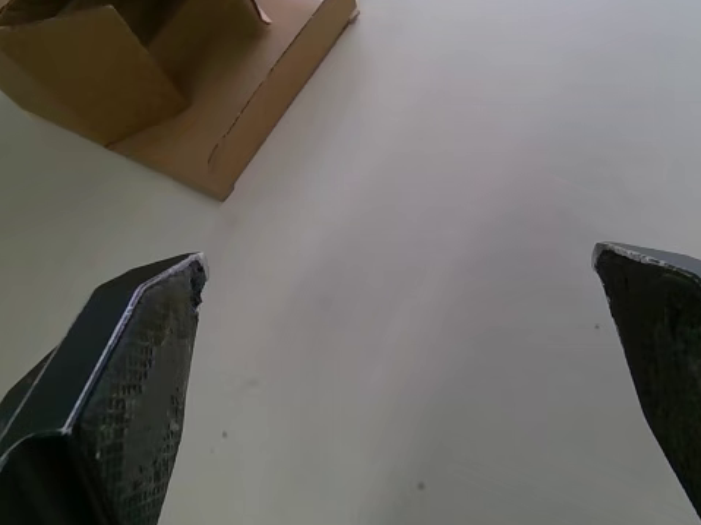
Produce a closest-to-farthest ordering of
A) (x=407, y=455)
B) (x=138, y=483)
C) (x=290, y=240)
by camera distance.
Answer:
(x=138, y=483)
(x=407, y=455)
(x=290, y=240)

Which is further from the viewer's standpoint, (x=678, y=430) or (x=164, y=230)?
(x=164, y=230)

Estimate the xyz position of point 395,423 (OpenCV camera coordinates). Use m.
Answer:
(0.011, 0.040, 0.145)

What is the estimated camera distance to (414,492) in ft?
0.447

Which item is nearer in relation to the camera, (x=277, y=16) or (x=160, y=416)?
(x=160, y=416)

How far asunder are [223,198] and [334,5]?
0.084m

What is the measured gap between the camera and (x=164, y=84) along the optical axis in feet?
0.701

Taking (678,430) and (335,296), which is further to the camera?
(335,296)

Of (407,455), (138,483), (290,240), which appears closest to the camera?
(138,483)

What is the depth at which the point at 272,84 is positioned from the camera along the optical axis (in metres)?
0.204

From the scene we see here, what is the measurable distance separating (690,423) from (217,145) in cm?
16.1

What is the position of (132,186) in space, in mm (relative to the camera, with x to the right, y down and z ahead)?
(-83, -29, 218)

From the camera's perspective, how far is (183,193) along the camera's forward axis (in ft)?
0.683

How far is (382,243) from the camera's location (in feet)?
0.564

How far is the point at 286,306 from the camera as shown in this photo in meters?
0.172

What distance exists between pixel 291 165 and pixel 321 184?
1.5 centimetres

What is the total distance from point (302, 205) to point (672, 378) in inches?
5.13

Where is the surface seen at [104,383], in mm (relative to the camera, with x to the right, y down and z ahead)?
(-27, 13, 63)

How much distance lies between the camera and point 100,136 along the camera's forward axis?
221 millimetres

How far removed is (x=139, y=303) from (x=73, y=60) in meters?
0.154

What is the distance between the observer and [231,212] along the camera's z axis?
0.647 ft

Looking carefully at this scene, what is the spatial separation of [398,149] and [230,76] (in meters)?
0.083

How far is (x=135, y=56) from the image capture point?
200 millimetres
